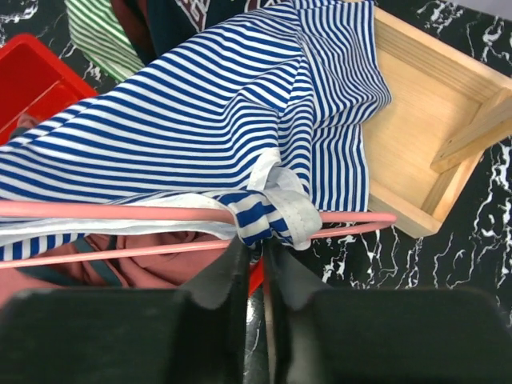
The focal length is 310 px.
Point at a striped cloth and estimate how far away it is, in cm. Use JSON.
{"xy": [242, 122], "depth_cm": 25.9}
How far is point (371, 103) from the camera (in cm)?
38.4
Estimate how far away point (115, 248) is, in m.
0.31
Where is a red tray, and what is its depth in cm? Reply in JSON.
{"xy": [40, 86], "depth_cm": 44.9}
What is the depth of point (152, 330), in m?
0.04
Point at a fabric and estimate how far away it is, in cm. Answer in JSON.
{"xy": [97, 32], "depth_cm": 43.4}
